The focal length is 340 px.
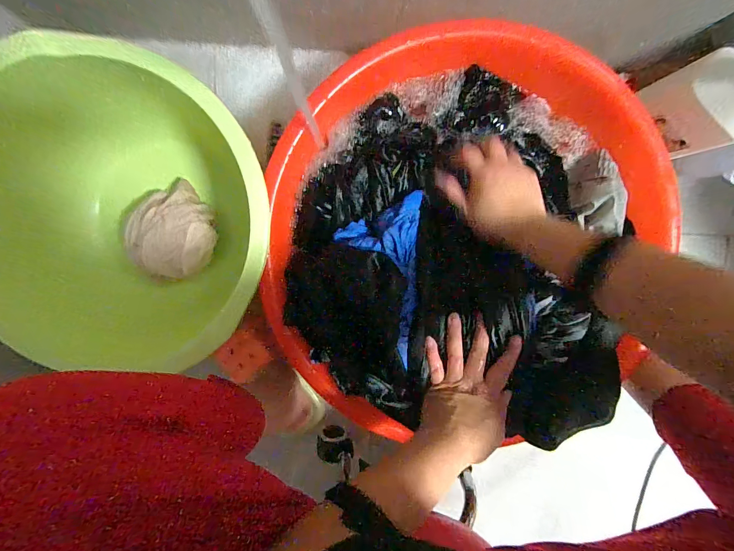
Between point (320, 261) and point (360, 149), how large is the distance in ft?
0.494

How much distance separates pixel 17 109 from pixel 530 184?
0.585 meters

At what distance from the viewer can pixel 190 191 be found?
1.685ft

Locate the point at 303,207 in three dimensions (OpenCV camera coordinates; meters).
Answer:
(-0.082, -0.088, 0.434)

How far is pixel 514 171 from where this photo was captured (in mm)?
394

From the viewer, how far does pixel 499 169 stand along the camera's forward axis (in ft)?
1.286

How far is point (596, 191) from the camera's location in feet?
1.368

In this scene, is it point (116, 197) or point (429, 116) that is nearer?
point (429, 116)

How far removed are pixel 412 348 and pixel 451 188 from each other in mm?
195

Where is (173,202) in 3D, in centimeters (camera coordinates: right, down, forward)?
(-28.1, -10.5, 49.0)

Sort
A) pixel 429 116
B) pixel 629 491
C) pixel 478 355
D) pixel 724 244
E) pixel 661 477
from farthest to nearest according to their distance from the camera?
1. pixel 724 244
2. pixel 629 491
3. pixel 661 477
4. pixel 429 116
5. pixel 478 355

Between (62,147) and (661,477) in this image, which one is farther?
(661,477)

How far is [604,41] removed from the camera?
1.768ft

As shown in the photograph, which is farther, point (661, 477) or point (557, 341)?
point (661, 477)

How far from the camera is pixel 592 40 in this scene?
0.551 meters

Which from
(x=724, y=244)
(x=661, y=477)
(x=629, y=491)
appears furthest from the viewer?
(x=724, y=244)

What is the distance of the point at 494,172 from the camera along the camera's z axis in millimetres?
389

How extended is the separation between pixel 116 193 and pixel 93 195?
35 millimetres

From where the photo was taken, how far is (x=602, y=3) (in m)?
0.521

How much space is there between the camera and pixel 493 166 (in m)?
0.392

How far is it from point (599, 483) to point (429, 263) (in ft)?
1.755

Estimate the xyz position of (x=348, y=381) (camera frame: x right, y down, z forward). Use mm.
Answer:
(-23, 129, 410)

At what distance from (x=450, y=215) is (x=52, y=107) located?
0.502 meters
